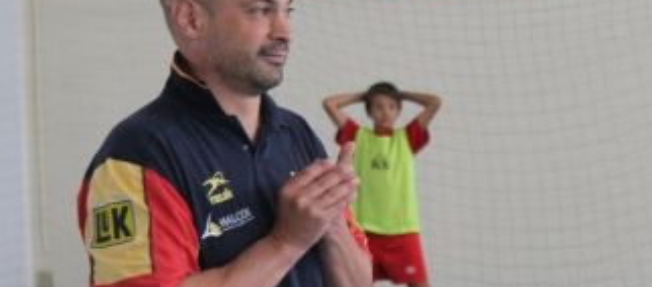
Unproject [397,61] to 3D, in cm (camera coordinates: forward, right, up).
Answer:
(1234, 57, 65)

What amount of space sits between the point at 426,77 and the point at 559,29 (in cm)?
112

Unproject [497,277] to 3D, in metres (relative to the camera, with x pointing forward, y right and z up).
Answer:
(12.18, 1.35, -1.06)

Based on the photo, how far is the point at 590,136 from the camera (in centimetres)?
1210

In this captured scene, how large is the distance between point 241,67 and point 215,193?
8.0 inches

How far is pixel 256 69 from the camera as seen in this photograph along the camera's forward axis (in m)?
2.42

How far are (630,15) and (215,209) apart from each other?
9986 millimetres

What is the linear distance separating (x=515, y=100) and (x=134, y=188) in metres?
10.1

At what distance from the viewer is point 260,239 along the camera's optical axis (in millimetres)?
2379

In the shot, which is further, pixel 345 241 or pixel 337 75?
pixel 337 75

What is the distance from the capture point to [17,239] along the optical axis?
1285 cm

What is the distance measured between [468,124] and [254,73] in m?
9.98

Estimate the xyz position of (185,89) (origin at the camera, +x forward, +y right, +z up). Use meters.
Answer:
(2.45, -0.22, 0.08)

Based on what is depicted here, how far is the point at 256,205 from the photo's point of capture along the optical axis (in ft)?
7.93

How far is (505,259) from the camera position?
480 inches

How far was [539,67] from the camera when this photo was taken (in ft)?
39.9

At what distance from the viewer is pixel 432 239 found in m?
12.3

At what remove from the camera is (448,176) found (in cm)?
1233

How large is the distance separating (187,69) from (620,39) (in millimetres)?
9860

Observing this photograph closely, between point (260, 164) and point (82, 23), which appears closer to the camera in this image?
point (260, 164)
